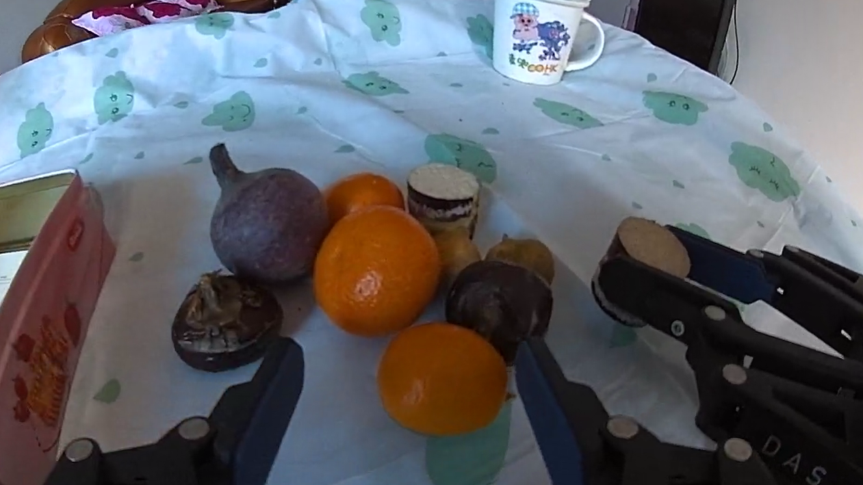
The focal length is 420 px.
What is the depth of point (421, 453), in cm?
12.0
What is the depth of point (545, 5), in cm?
32.5
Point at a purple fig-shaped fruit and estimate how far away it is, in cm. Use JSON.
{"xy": [271, 224], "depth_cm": 14.3}
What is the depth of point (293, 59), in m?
0.36
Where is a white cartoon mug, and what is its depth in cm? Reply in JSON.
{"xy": [537, 20], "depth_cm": 33.6}
